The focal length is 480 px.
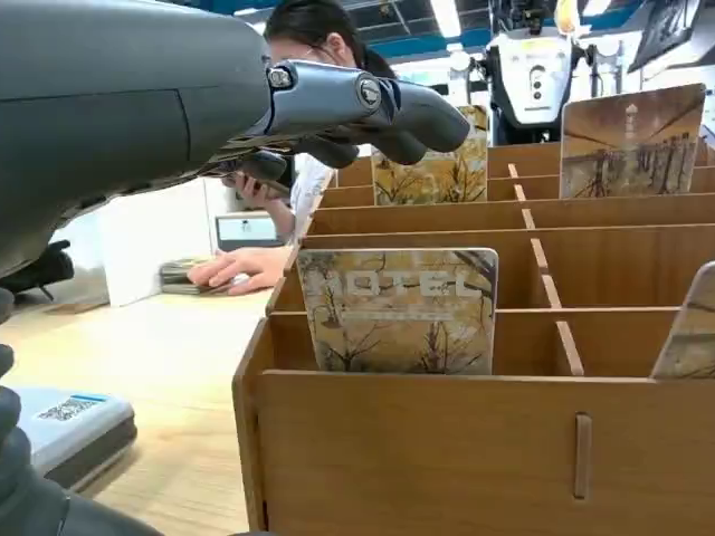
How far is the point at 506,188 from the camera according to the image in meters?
0.223

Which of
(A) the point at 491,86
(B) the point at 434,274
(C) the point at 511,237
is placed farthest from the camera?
(A) the point at 491,86

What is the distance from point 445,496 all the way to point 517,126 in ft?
6.905

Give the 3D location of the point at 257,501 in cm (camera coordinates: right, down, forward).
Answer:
(-3.0, 7.1, 14.3)

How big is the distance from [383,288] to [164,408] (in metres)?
0.198

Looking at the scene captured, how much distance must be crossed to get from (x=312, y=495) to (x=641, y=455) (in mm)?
90

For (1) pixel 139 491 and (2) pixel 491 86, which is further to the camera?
(2) pixel 491 86

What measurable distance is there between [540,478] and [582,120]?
13.7 cm

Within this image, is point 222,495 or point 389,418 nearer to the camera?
point 389,418

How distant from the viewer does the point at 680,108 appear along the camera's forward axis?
0.611 ft

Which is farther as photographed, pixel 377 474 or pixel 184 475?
pixel 184 475

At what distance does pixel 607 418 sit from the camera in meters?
0.122

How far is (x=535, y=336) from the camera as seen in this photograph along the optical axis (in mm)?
147

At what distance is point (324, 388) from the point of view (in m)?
0.135

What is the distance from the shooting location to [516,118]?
200.1 cm

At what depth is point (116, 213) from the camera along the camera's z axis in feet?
1.649

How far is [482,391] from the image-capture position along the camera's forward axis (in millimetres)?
127

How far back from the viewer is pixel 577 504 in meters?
0.128

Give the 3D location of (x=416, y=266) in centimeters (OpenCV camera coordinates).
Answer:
(1.4, 0.0, 11.9)

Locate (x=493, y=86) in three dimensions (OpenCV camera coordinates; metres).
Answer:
(0.580, -0.778, 2.068)

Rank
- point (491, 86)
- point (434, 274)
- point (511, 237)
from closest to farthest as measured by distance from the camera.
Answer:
point (434, 274) < point (511, 237) < point (491, 86)

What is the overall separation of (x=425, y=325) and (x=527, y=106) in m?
2.085

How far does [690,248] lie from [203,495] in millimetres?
206
